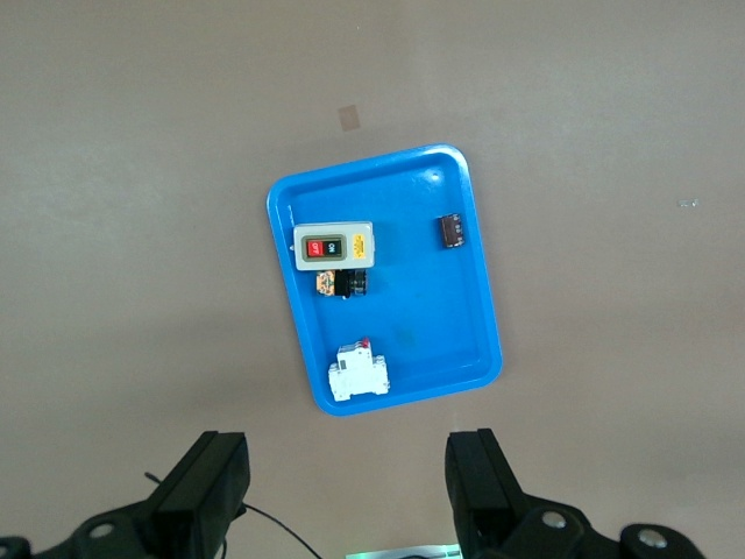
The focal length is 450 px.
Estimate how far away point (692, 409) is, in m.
0.66
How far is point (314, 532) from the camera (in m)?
0.69
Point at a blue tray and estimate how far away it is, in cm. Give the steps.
Location: (425, 313)
Endpoints: (361, 161), (413, 401)
Apparent span = sqrt((413 - 361)^2 + (401 - 161)^2) = 246 px
True span: about 32.8 cm
Distance = focal length * true span / apparent span = 450 * 32.8 / 246 = 60.0 cm
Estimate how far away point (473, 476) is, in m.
0.18
